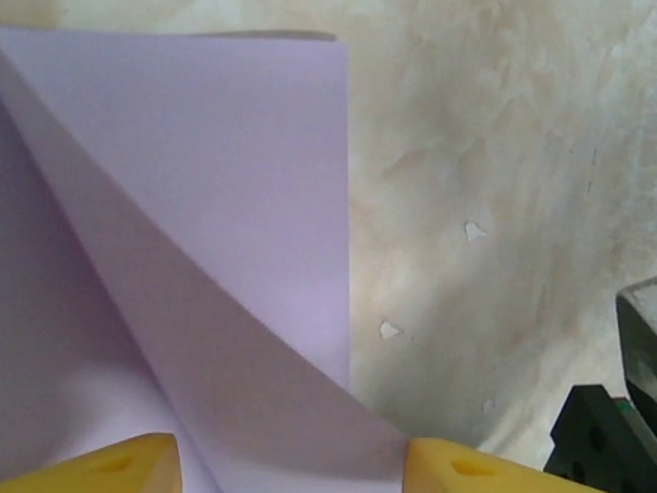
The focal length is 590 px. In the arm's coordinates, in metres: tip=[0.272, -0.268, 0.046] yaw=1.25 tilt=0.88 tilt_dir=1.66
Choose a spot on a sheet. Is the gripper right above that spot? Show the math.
Sheet: pixel (191, 186)
Spot straight below the gripper: (218, 431)
Offset right in the picture ≈ 0.005 m (measured parallel to the ground, though from here the point appears left of the landing spot)
Offset up in the picture ≈ 0.043 m
Picture right, in the arm's axes = (cos(yaw), sin(yaw)) = (cos(1.25), sin(1.25)) = (0.315, 0.949)
Picture up, in the arm's axes = (-sin(yaw), cos(yaw)) = (-0.949, 0.315)
Move = offset right × picture right + offset up × picture up = 0.005 × (0.315, 0.949) + 0.043 × (-0.949, 0.315) = (-0.039, 0.018) m
Goal = tip + move = (0.272, -0.268) + (-0.039, 0.018) = (0.233, -0.250) m
Distance to move = √((-0.039)² + 0.018²) = 0.043 m
Lined up (within 0.02 m)? 0.043 ≥ 0.02, so no
